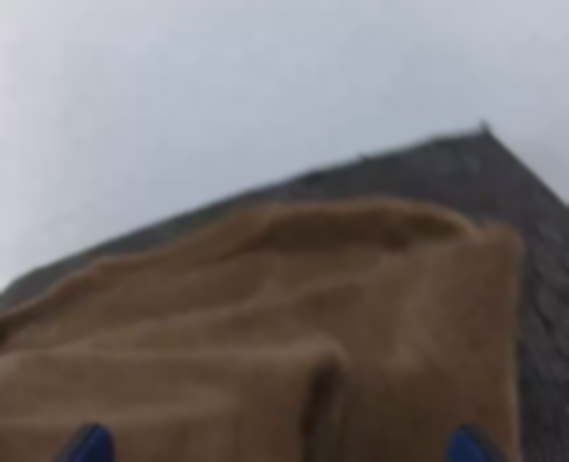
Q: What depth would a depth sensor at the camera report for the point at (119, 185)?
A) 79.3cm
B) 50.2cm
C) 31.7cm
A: B
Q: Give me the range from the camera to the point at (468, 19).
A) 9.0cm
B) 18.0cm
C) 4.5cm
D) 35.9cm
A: D
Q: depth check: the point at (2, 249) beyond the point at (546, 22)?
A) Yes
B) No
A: A
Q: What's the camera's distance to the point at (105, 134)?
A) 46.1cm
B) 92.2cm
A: A
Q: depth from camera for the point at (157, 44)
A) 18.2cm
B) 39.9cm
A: B
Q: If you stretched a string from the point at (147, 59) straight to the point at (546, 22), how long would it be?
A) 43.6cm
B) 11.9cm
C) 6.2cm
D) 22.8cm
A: A
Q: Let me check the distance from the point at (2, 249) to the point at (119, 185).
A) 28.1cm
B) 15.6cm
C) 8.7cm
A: A
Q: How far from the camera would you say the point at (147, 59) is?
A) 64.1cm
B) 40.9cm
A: B
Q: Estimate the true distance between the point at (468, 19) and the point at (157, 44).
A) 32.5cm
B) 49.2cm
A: A
